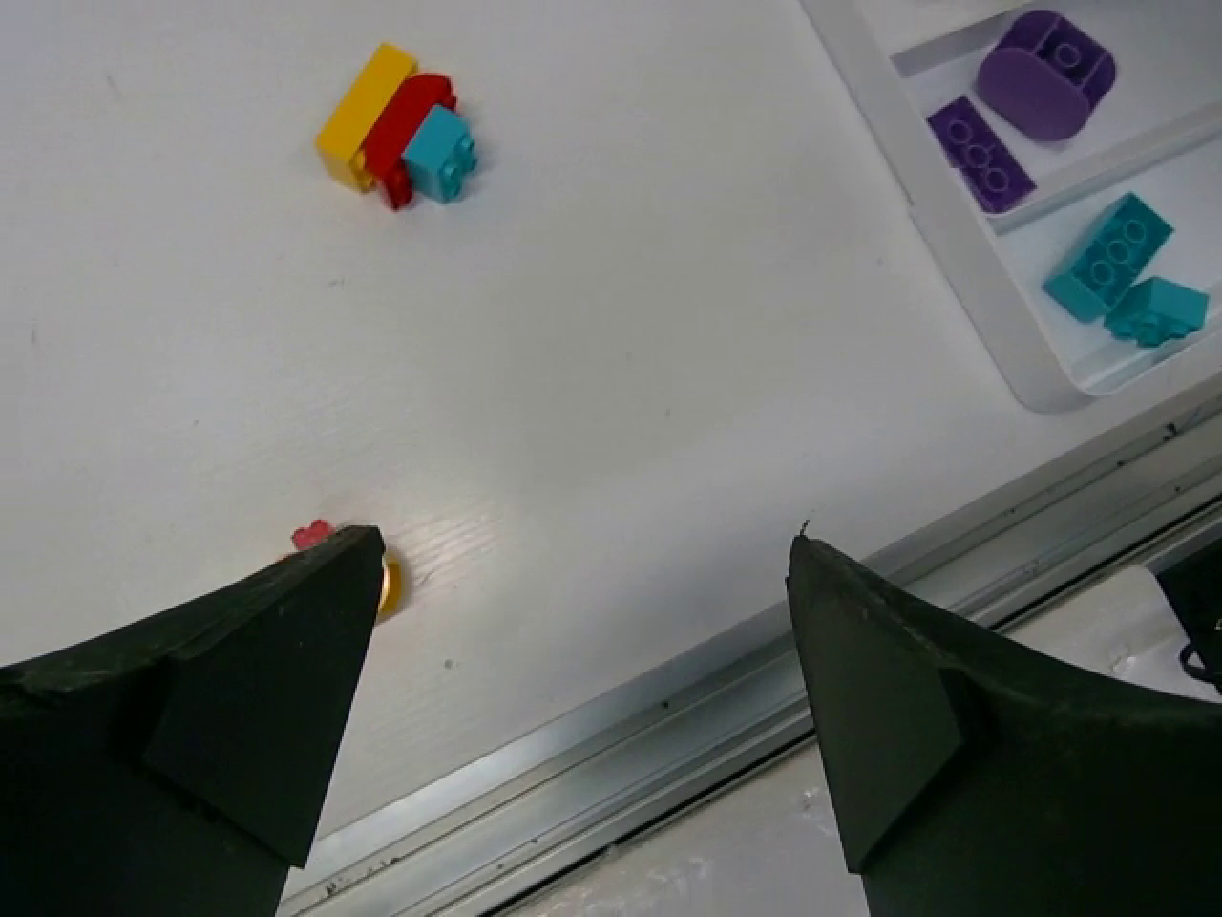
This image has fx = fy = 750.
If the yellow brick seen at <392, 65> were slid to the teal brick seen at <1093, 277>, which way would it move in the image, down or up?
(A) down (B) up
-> (A) down
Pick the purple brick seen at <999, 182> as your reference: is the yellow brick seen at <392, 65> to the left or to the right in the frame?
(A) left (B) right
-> (A) left
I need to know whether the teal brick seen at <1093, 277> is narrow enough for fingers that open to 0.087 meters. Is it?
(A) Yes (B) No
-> (A) Yes
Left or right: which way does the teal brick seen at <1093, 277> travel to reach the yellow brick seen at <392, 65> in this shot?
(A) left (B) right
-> (A) left
